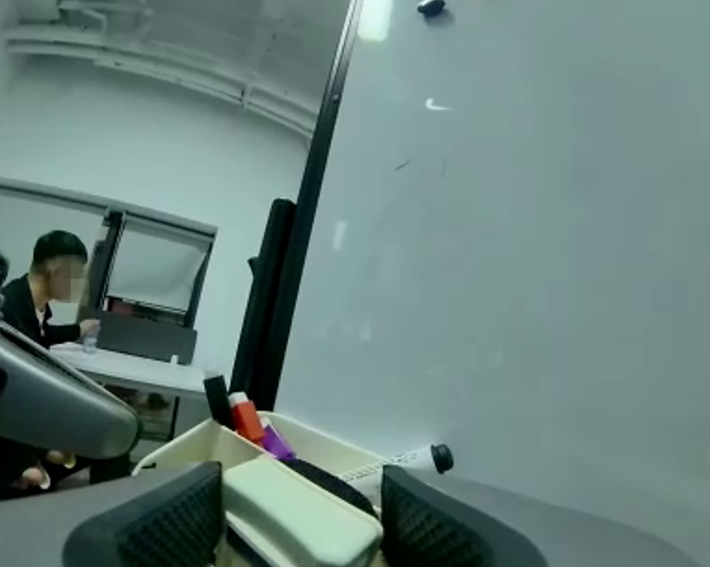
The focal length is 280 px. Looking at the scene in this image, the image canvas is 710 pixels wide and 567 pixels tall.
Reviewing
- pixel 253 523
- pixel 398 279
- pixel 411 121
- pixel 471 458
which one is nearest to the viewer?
pixel 253 523

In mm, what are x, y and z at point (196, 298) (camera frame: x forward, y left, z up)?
(1864, 1163, -82)

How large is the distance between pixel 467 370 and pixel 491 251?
0.066 meters

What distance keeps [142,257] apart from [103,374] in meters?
1.120

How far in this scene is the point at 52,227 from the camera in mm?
1342

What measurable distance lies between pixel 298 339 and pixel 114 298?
2239 millimetres

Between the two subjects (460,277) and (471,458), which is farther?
(460,277)

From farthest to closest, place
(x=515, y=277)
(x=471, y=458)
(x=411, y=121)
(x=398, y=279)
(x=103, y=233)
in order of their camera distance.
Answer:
1. (x=103, y=233)
2. (x=411, y=121)
3. (x=398, y=279)
4. (x=515, y=277)
5. (x=471, y=458)

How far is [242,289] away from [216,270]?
23.5 cm

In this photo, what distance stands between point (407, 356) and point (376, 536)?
0.335 ft

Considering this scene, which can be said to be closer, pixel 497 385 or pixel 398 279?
pixel 497 385

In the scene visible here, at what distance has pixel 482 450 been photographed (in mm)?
122

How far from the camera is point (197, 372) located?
1.483m

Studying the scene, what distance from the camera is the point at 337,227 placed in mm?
206

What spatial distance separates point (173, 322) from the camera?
1.857 m

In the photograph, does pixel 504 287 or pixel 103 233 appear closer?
pixel 504 287

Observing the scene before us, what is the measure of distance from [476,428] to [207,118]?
259.6 centimetres

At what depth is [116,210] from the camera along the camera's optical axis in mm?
1625

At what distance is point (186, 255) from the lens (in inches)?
75.38

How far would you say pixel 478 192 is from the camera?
168 mm

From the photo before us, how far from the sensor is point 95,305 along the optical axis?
5.068 ft

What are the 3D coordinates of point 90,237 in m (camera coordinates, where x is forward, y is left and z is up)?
(1.505, 1.863, 0.422)

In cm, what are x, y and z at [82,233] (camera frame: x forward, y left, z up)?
(147.3, 191.1, 45.4)
